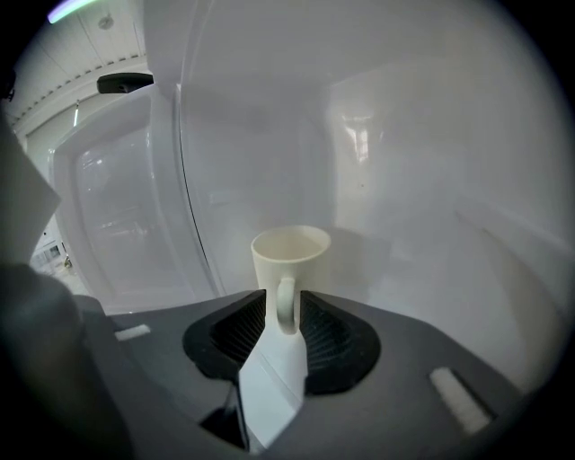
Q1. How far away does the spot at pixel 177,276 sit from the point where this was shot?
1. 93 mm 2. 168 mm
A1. 2

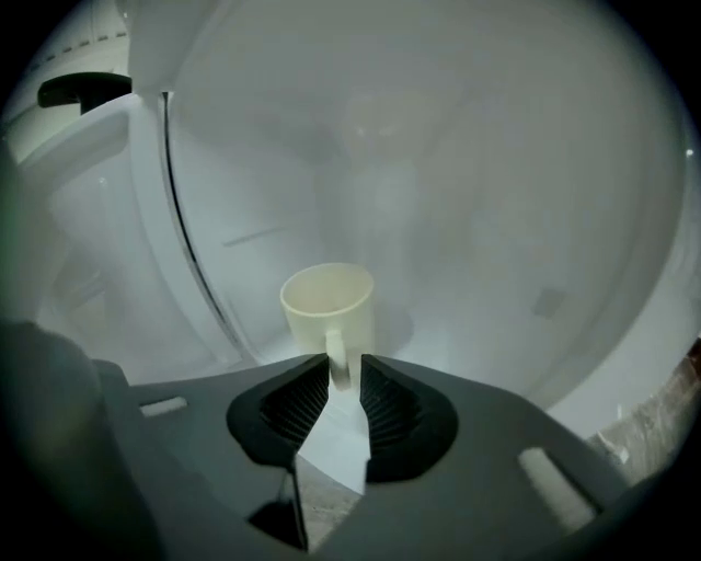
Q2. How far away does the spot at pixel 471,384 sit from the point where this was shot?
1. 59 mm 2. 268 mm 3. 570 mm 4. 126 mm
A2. 1

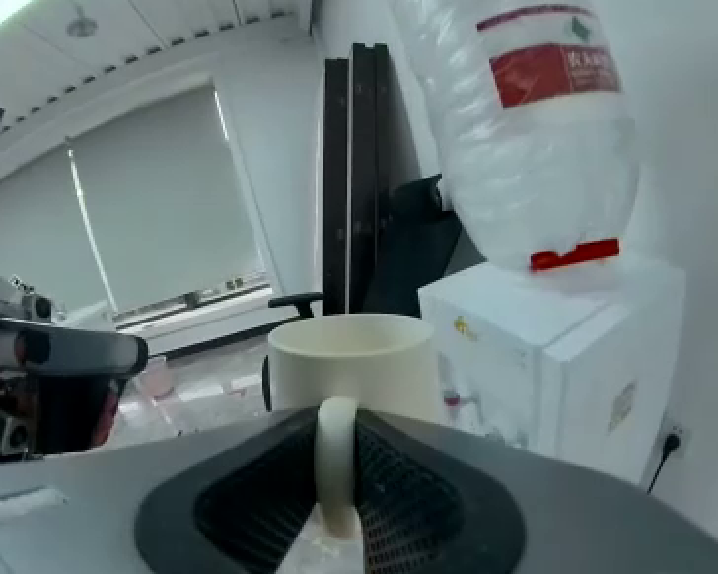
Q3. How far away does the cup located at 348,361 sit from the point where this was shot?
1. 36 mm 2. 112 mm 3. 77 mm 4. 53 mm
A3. 2

